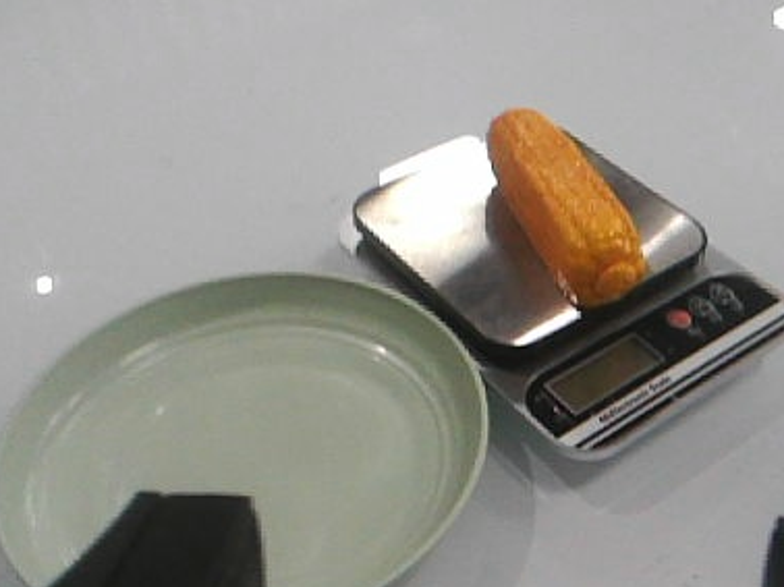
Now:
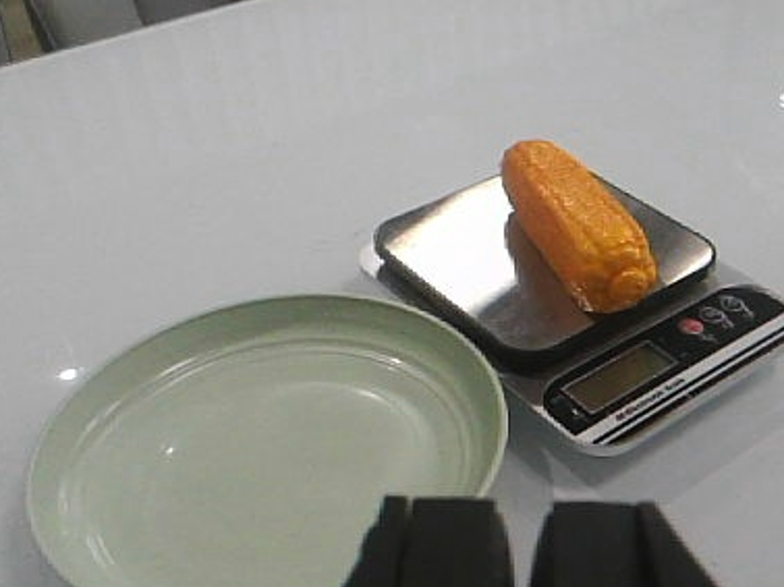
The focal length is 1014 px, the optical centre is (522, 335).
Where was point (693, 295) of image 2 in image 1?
[682, 283]
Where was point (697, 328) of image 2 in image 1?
[685, 321]
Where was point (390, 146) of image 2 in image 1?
[370, 99]
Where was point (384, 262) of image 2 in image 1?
[363, 238]
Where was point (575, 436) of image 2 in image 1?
[558, 439]
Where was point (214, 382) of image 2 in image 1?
[186, 366]
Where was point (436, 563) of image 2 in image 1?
on the gripper
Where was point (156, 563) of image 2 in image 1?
hidden
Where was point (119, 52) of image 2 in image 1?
out of view
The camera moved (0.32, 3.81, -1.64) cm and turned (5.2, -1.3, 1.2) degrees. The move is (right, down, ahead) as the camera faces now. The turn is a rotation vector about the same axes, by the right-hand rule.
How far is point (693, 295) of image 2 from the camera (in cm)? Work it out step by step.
Same point in image 1: (682, 283)
Lens distortion: small
Corrected for the turn = (682, 283) rotated by (-5.2, 1.3, -1.2) degrees = (705, 371)
Shift in y = 371 - 295 = 76 px
Pixels from centre = 371 - 335 = 36 px
Depth = (focal length * move down - pixels from centre * move ahead) / shift = (1014 * 3.81 - 36 * (-1.64)) / 76 = (3863.34 - (-59.04)) / 76 = 3922.38 / 76 = 51.6 cm
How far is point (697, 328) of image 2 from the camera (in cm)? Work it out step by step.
Same point in image 1: (685, 321)
Lens distortion: small
Corrected for the turn = (685, 321) rotated by (-5.2, 1.3, -1.2) degrees = (710, 410)
Shift in y = 410 - 328 = 82 px
Pixels from centre = 410 - 335 = 75 px
Depth = (focal length * move down - pixels from centre * move ahead) / shift = (1014 * 3.81 - 75 * (-1.64)) / 82 = (3863.34 - (-123)) / 82 = 3986.34 / 82 = 48.6 cm
